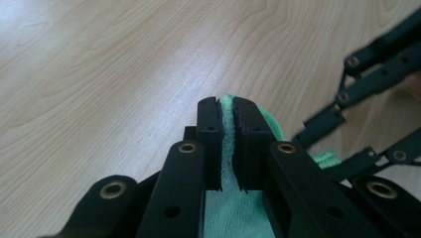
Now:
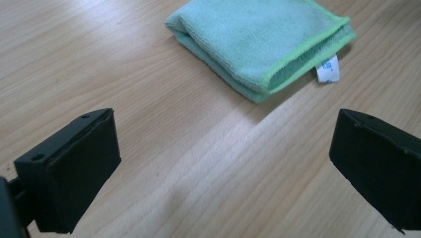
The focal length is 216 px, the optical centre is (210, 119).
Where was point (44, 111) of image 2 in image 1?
out of view
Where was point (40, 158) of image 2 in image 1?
on the gripper
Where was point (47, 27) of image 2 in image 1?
out of view
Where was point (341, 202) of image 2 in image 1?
out of view
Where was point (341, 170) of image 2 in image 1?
on the gripper
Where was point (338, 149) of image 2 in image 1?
on the gripper
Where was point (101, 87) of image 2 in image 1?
out of view
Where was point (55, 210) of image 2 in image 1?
on the gripper
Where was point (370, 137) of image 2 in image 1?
on the gripper
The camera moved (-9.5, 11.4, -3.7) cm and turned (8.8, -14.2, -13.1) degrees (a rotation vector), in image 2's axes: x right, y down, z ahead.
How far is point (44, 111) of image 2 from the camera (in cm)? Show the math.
Same point in image 1: out of view, so can't triangulate
Depth ≈ 18.0 cm
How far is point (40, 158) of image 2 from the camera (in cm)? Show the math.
Same point in image 1: it moves with the camera, so can't triangulate
Depth ≈ 5.5 cm
